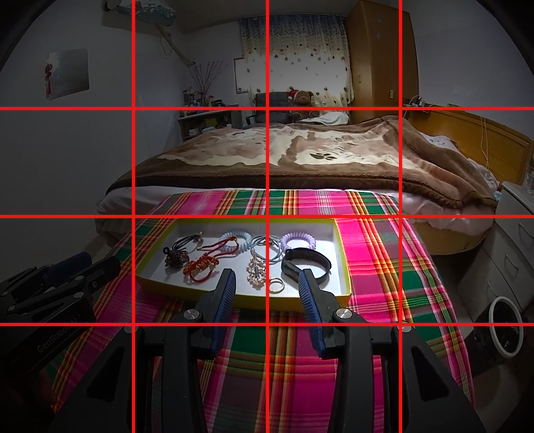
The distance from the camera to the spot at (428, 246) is 57.4 centimetres.
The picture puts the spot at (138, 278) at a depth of 23.4 centimetres.
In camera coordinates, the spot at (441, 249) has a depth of 56.1 centimetres.
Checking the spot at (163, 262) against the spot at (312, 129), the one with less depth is the spot at (163, 262).
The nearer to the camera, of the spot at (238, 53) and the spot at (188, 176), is the spot at (188, 176).
